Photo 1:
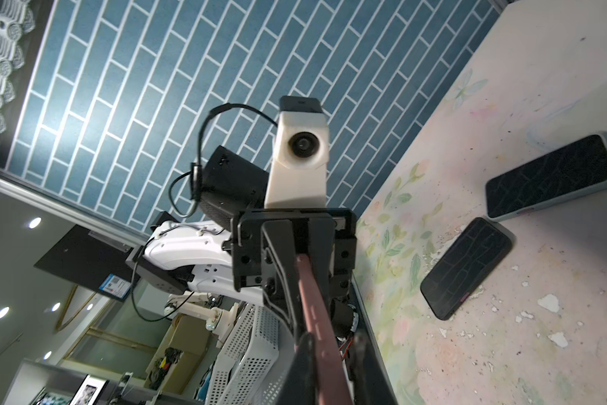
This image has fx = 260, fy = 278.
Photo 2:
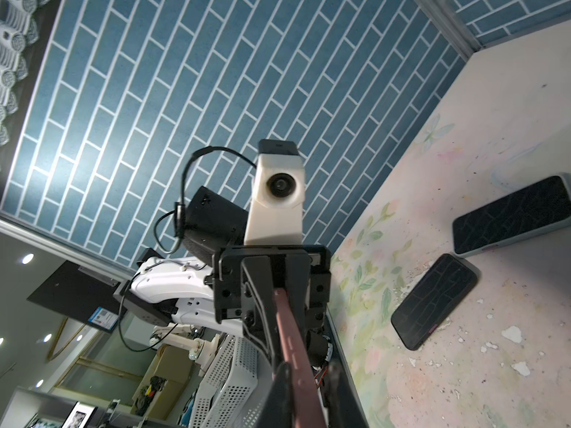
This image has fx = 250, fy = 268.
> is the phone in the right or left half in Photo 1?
Right
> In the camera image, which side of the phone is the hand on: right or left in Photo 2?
Left
